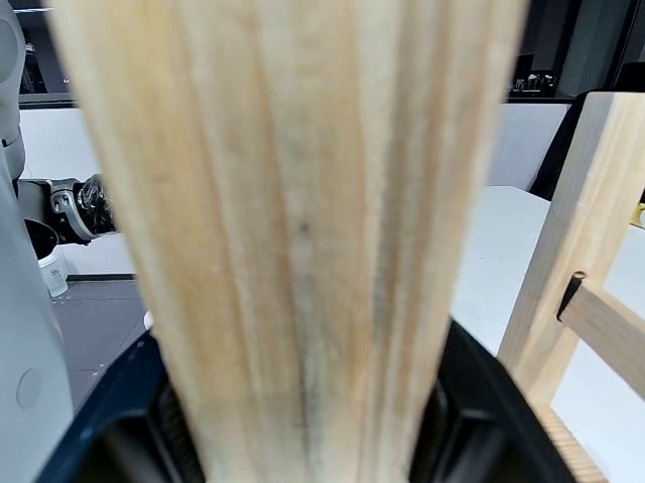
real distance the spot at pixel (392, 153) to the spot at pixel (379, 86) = 1 centimeter
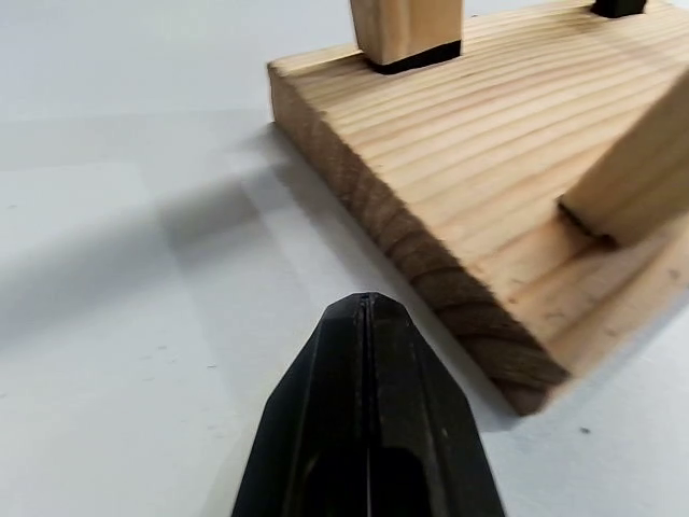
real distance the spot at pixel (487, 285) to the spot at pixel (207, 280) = 9 centimeters
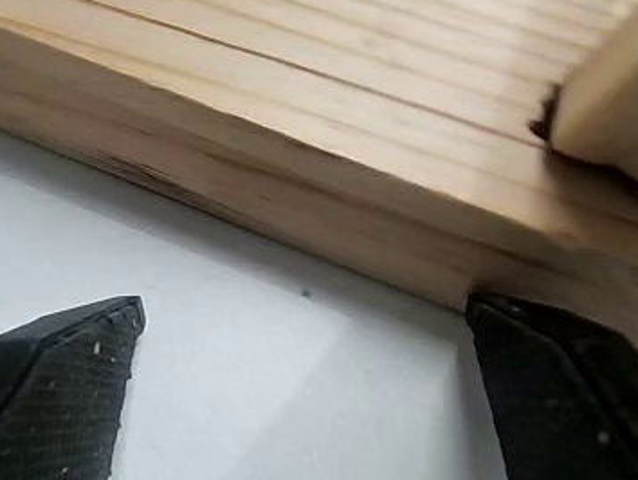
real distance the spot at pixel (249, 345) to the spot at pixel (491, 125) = 6 centimeters
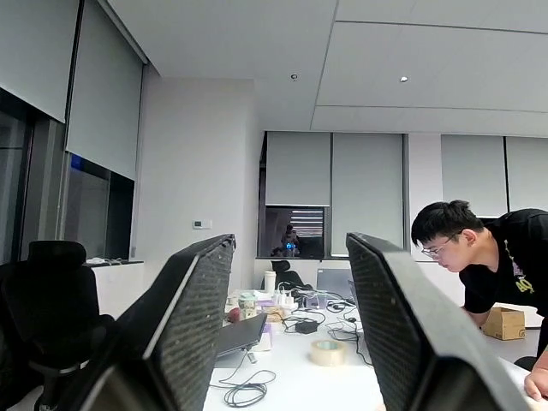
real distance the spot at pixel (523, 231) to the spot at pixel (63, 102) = 235 centimeters
